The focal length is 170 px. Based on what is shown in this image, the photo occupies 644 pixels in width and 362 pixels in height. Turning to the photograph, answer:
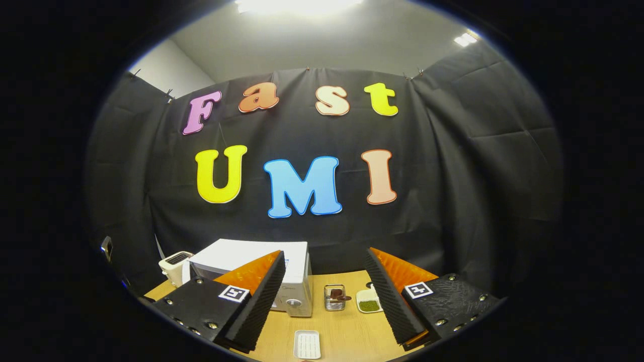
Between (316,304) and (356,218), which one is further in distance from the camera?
(356,218)

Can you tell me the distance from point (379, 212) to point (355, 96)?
72.9 cm

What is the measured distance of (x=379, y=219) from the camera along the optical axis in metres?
0.752

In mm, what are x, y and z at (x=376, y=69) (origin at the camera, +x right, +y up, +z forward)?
(361, 889, 778)

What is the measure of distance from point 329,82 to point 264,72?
0.422m

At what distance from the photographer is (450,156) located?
0.626 metres

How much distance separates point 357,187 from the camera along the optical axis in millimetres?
750

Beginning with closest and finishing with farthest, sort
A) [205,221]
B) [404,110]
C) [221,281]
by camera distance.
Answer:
1. [221,281]
2. [205,221]
3. [404,110]

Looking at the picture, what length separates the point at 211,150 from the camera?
64.0 centimetres

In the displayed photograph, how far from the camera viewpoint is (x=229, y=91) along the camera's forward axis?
659mm

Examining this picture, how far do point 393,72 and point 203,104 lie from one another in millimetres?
1272

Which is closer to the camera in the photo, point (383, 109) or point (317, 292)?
point (317, 292)

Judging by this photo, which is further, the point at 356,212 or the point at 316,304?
the point at 356,212

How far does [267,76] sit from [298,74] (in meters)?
0.183

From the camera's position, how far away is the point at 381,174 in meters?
0.763

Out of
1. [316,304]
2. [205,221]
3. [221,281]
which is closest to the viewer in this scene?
[221,281]

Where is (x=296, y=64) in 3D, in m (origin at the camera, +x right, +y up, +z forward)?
(-0.170, 0.872, 0.741)

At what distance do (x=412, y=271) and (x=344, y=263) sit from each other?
0.713m

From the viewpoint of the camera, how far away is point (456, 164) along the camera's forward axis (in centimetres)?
59.1

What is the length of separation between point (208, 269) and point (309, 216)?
505 millimetres

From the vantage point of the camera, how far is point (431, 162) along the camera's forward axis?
2.386 feet

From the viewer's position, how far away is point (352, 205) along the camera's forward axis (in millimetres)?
744

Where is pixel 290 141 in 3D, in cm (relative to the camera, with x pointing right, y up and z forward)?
(-15.4, 23.2, 72.1)
